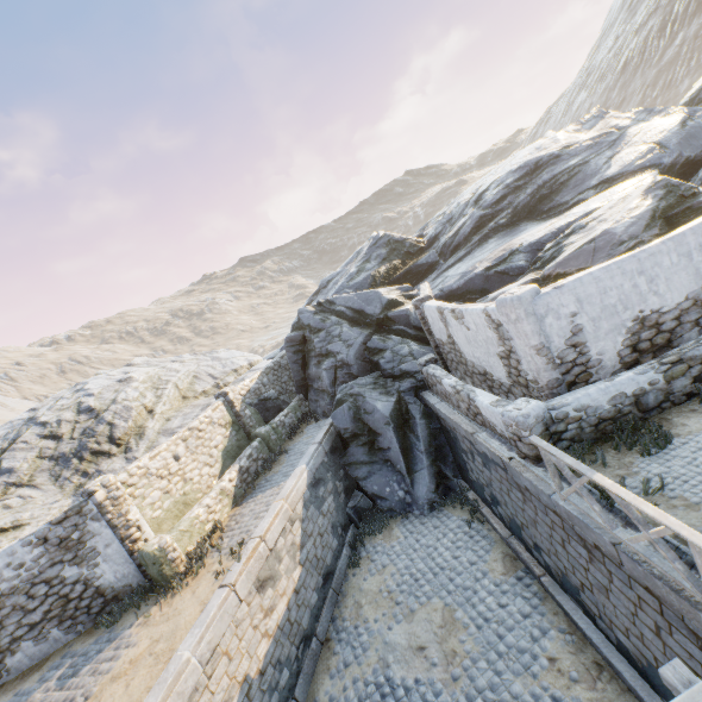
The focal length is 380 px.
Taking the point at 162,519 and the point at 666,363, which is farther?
the point at 162,519

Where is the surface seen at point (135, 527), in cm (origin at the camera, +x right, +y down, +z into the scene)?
(-584, 477, 1057)

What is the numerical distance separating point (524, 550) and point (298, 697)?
638 cm

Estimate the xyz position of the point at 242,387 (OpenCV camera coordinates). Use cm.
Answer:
(-474, 156, 1680)

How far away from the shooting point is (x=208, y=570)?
10006mm

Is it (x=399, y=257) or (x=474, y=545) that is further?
(x=399, y=257)

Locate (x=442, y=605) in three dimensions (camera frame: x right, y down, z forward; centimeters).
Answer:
(230, 639, 972)

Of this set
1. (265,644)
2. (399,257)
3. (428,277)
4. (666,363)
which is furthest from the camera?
(399,257)

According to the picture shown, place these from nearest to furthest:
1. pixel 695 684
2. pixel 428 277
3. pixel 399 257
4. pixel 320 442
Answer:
pixel 695 684 → pixel 320 442 → pixel 428 277 → pixel 399 257

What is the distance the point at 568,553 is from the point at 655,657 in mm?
1814

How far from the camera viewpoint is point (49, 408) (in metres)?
20.9

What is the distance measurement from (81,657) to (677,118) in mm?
27848

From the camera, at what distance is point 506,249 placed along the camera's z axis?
16.2 metres

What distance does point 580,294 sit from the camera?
739 centimetres

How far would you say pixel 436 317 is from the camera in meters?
12.3

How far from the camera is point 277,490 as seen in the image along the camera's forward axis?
1240 cm

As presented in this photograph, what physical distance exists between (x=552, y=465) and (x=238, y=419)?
40.4 feet

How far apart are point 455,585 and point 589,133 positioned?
2319cm

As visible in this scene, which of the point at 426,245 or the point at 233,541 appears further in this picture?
the point at 426,245

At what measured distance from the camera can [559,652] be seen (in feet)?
24.7

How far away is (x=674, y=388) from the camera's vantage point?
23.7 ft

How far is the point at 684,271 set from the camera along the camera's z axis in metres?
7.24

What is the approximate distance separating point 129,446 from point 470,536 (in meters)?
14.2
